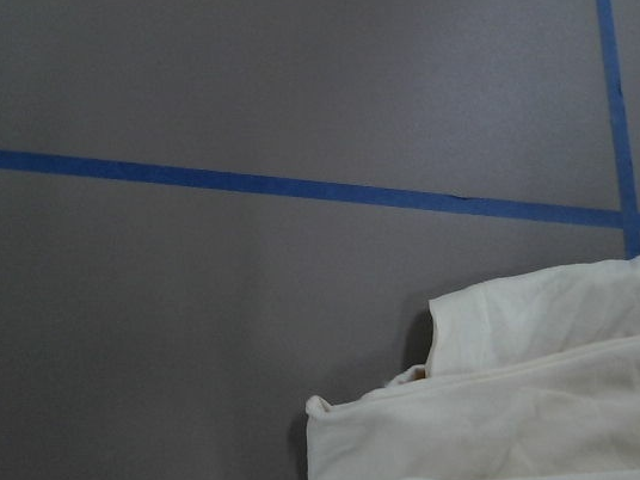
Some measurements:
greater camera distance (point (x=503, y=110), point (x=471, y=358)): point (x=503, y=110)
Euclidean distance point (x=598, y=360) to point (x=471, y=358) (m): 0.060
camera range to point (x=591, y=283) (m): 0.275
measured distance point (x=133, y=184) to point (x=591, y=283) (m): 0.236
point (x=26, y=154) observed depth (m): 0.285
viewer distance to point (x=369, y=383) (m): 0.267
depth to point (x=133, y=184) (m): 0.286
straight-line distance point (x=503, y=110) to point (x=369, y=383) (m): 0.173
